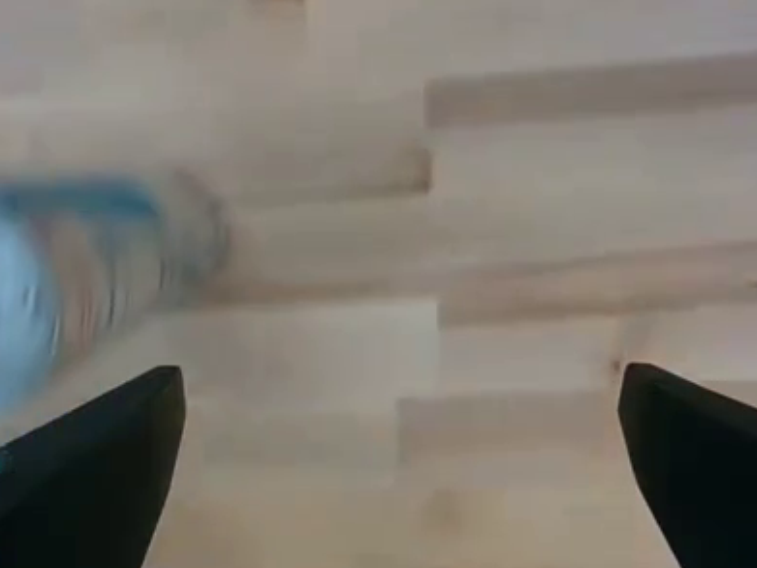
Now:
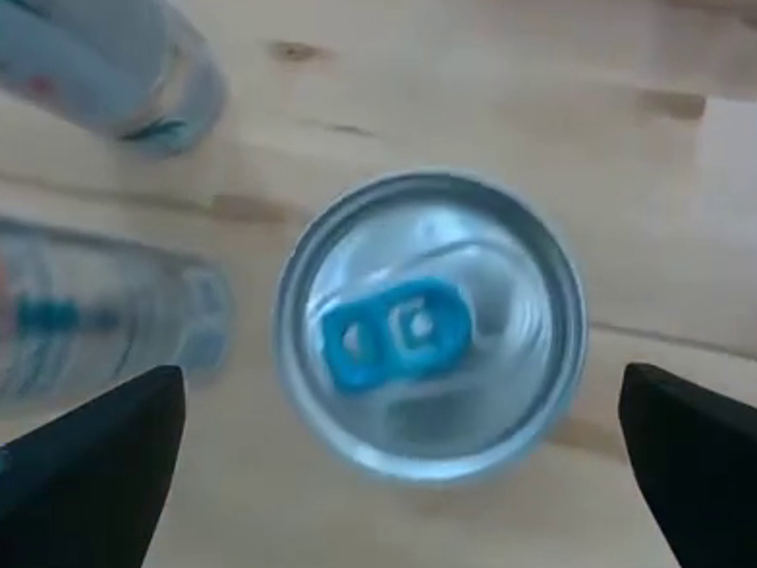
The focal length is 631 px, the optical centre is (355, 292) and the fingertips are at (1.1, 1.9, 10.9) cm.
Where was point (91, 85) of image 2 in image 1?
out of view
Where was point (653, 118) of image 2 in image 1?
[268, 3]
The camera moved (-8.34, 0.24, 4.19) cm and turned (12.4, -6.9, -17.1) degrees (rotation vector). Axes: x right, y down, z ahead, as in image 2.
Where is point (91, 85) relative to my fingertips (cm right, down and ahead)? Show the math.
In image 1: out of view, so can't triangulate
Depth ≈ 19.1 cm
Right of the camera = (x − centre x) × depth ÷ focal length = (91 − 355) × 19.1 ÷ 631 = -8.0 cm
Down from the camera = (y − centre y) × depth ÷ focal length = (85 − 292) × 19.1 ÷ 631 = -6.3 cm
Offset = (right, down, depth) − fingertips = (-8.0, -6.3, 19.1) − (1.1, 1.9, 10.9) = (-9.1, -8.2, 8.2) cm
Between the fingers? no
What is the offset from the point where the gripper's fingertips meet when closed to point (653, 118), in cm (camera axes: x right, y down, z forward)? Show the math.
In image 1: (268, 3)
Lens distortion: small
Corrected for the turn = (268, 3) rotated by (-12.4, 6.9, 17.1) degrees = (410, 153)
Disparity in x = 410 − 653 = -243 px
Pixels from centre = 410 − 355 = 55 px
Depth = (focal length × move right − pixels from centre × move ahead) ÷ disparity = (631 × (-8.34) − 55 × 4.19) ÷ (-243) = (-5262.54 − 230.45) ÷ (-243) = -5492.99 ÷ (-243) = 22.6 cm
Right of the camera = (x − centre x) × depth ÷ focal length = (653 − 355) × 22.6 ÷ 631 = 10.7 cm
Down from the camera = (y − centre y) × depth ÷ focal length = (118 − 292) × 22.6 ÷ 631 = -6.2 cm
Offset = (right, down, depth) − fingertips = (10.7, -6.2, 22.6) − (1.1, 1.9, 10.9) = (9.6, -8.1, 11.7) cm
Between the fingers? no
